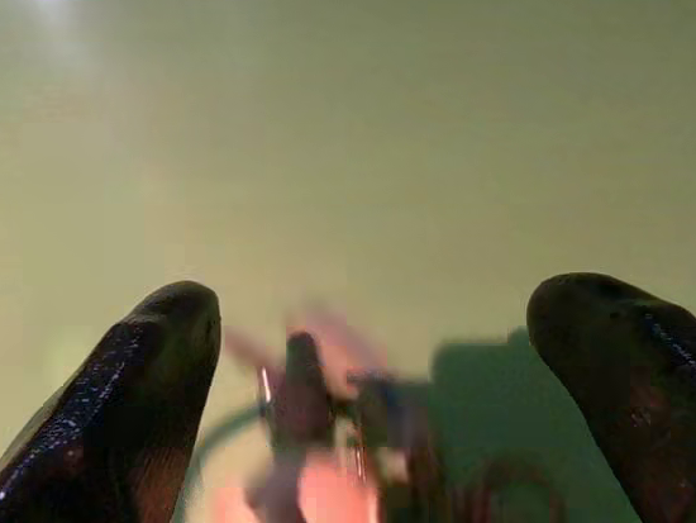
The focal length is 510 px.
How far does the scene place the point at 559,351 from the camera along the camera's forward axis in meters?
0.098

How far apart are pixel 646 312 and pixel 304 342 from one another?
103 mm

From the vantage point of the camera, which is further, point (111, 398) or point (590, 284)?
point (590, 284)

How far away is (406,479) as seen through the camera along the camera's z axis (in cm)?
13.7

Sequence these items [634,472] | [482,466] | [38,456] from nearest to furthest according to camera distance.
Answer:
[38,456] < [634,472] < [482,466]

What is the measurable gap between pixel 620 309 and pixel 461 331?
82mm

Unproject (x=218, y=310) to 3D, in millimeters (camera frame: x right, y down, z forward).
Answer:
(-27, 10, 108)

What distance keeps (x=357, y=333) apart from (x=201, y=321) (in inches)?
2.91

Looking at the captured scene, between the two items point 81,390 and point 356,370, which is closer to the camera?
point 81,390

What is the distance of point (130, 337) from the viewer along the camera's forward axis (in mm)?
75

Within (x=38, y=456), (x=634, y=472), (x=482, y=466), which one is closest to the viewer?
(x=38, y=456)

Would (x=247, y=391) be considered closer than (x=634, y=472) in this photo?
No

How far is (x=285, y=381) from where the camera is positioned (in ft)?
0.497

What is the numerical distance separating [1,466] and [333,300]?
0.115 metres

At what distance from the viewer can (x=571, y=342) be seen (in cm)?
9.3

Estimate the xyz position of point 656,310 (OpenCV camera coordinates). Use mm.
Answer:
(46, 7, 76)

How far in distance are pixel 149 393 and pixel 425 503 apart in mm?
90

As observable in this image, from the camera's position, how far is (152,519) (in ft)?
0.235

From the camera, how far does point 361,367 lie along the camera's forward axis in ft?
0.512

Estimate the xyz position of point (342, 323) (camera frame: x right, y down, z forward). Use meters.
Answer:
(-0.002, 0.020, 0.163)

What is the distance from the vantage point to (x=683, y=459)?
0.067m

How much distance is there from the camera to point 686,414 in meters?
0.066
